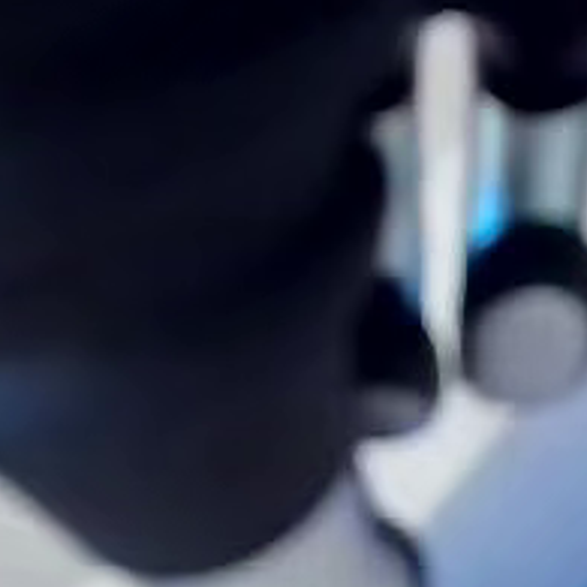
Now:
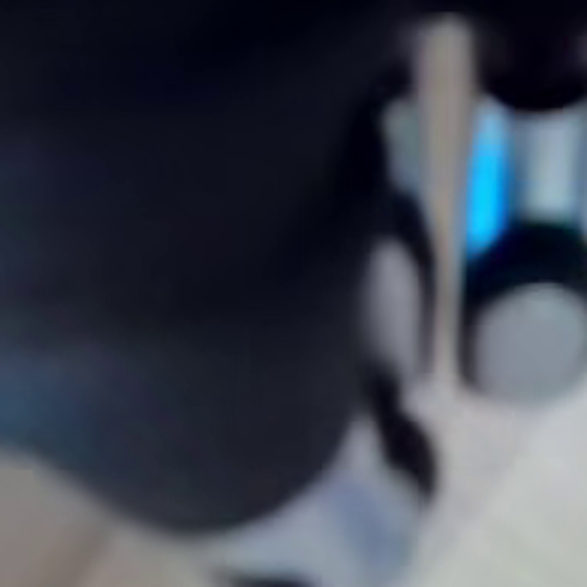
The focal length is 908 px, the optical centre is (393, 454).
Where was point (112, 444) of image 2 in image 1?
on the gripper
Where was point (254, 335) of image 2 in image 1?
on the gripper
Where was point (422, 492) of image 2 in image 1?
on the gripper
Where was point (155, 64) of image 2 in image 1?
on the gripper
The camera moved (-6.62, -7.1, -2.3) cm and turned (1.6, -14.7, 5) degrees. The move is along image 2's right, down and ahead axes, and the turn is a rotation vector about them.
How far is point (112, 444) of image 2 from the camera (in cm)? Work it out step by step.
In image 1: it moves with the camera, so can't triangulate
Estimated depth ≈ 6.8 cm
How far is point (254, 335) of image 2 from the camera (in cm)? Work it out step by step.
In image 1: it moves with the camera, so can't triangulate
Estimated depth ≈ 6.6 cm
